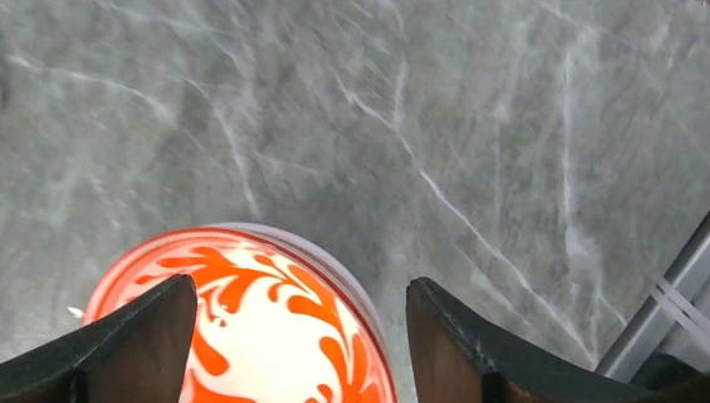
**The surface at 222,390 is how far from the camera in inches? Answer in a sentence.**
The depth of the surface at 222,390 is 8.7 in.

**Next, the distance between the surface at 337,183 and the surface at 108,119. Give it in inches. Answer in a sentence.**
The 3D distance between the surface at 337,183 and the surface at 108,119 comes to 4.2 in.

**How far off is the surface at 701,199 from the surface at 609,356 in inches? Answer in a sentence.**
A straight line from the surface at 609,356 to the surface at 701,199 would be 3.0 in long.

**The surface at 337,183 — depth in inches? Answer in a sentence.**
The image puts the surface at 337,183 at a depth of 9.5 in.

